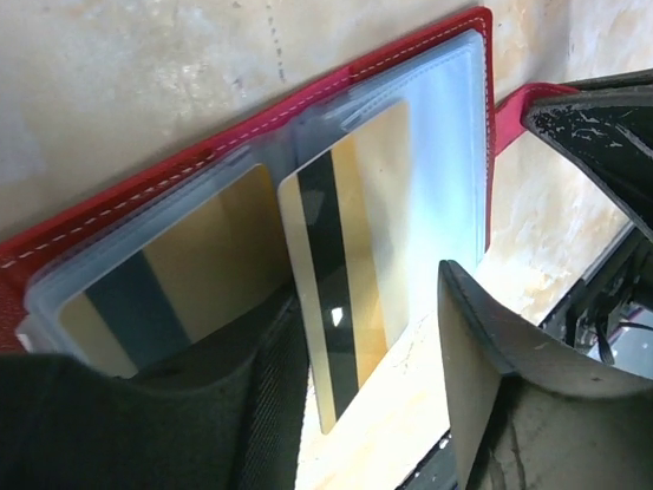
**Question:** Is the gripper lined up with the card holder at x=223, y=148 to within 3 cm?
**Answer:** no

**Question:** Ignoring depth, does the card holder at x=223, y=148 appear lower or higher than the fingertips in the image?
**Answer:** higher

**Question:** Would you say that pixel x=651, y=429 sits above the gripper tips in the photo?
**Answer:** no

